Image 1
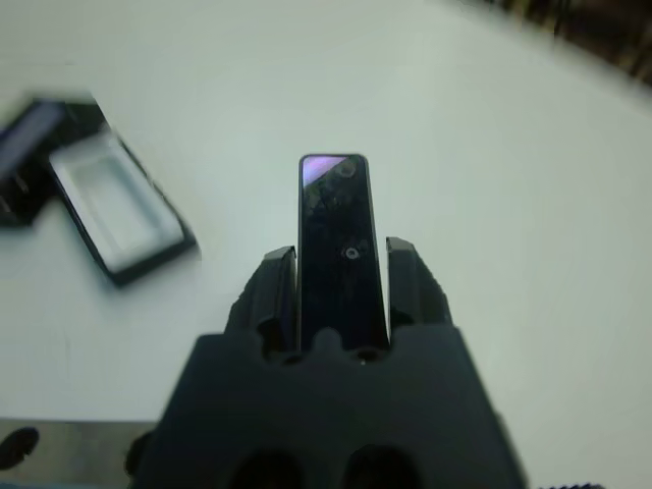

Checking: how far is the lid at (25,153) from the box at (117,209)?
approx. 75 millimeters
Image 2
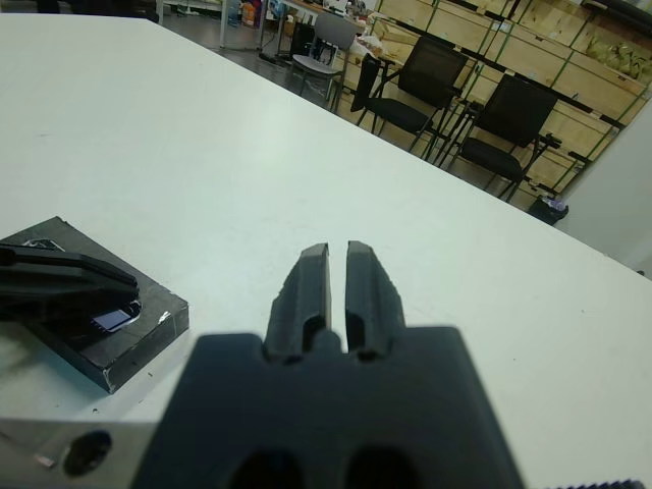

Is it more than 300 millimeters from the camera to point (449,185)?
yes
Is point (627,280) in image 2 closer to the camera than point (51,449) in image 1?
no
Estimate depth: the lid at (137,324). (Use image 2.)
approx. 166 millimeters
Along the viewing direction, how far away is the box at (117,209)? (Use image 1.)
approx. 191 millimeters
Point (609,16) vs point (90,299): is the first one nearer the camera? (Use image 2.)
no
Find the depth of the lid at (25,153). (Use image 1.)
approx. 191 millimeters
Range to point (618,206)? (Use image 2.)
approx. 2241 millimeters
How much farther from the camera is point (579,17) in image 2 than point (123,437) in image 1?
1957 millimeters
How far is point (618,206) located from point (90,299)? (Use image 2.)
approx. 3104 millimeters
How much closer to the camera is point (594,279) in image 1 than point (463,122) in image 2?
2229 millimeters
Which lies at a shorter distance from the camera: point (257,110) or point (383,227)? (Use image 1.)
point (383,227)
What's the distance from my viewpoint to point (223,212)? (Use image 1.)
approx. 212 millimeters
